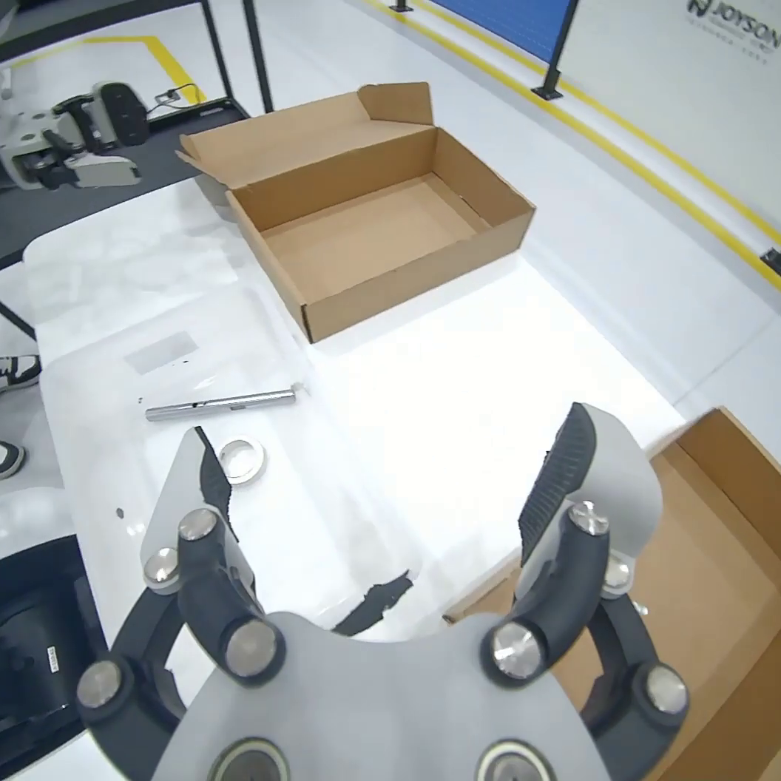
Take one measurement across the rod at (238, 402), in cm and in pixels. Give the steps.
Real size ≈ 15.1 cm
Endpoints: (145, 416), (295, 394)
Size in the image = √((295 − 145)² + (416 − 394)²) = 152 px
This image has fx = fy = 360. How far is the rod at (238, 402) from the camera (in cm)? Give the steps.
Depth = focal length × real size / size in the image = 360 × 15.1 / 152 = 35.8 cm
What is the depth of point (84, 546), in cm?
30.7
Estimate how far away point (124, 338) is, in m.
0.410
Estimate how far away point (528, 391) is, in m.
0.400
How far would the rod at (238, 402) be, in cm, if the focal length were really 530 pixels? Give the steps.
Depth = focal length × real size / size in the image = 530 × 15.1 / 152 = 52.7 cm
